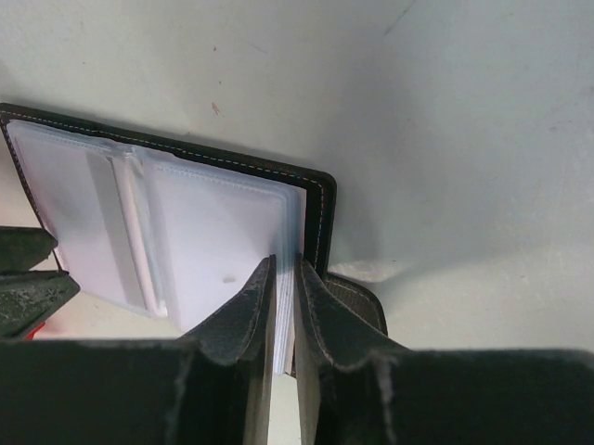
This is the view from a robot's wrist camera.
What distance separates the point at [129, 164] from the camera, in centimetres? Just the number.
15.4
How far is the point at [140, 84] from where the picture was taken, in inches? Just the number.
5.6
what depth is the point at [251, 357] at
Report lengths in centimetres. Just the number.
6.4
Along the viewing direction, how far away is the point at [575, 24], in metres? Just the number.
0.087
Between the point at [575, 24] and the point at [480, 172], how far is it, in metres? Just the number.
0.039
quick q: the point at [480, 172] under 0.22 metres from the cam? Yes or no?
yes
